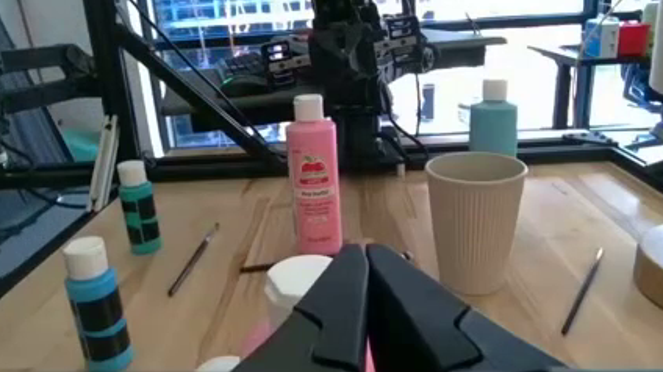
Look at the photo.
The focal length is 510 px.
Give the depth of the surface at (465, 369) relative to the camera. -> 5.7 centimeters
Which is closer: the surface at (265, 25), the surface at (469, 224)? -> the surface at (469, 224)
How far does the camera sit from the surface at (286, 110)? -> 105.5 centimeters
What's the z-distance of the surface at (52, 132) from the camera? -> 322.8 centimeters
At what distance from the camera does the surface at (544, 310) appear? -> 41.6 centimeters
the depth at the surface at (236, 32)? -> 366.0 centimeters
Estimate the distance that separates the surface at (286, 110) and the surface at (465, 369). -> 101.9 centimeters
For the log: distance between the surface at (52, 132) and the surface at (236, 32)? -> 142.4 centimeters
